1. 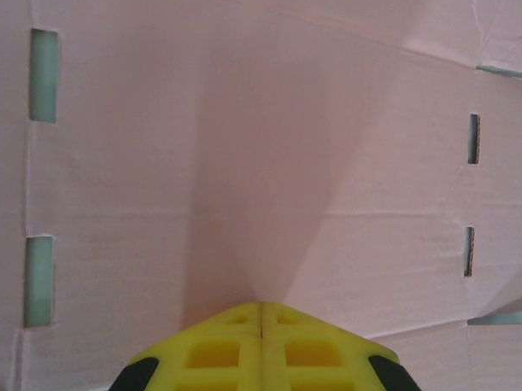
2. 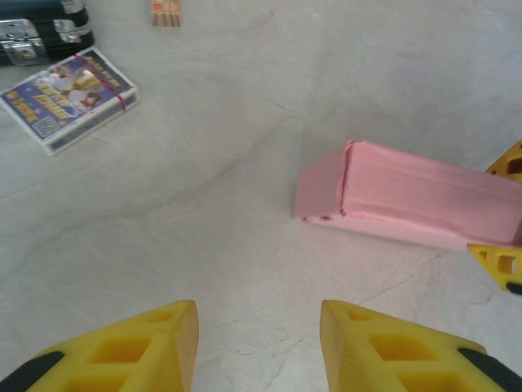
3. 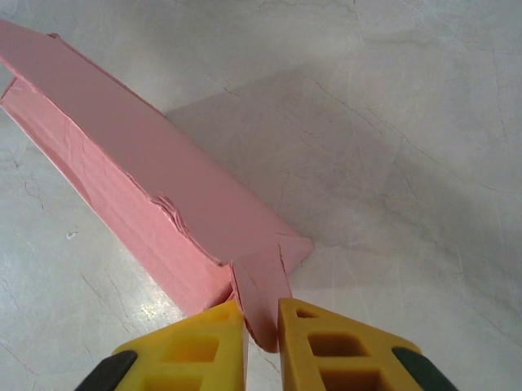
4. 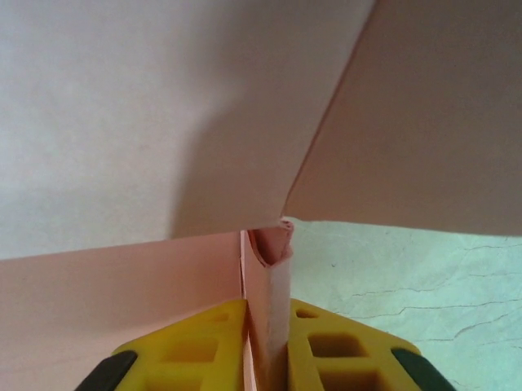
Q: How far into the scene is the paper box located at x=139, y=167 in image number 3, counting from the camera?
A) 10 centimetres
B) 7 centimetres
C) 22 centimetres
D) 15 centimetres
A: A
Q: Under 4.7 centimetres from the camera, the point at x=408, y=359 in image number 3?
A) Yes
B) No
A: B
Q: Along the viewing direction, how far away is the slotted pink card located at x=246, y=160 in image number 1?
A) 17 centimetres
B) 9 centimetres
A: B
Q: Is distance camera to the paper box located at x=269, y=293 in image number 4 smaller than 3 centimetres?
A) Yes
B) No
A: B
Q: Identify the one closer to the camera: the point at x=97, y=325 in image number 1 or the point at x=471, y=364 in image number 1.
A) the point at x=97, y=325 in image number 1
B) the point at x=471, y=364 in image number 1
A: A
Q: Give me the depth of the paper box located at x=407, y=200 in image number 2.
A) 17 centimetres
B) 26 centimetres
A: A
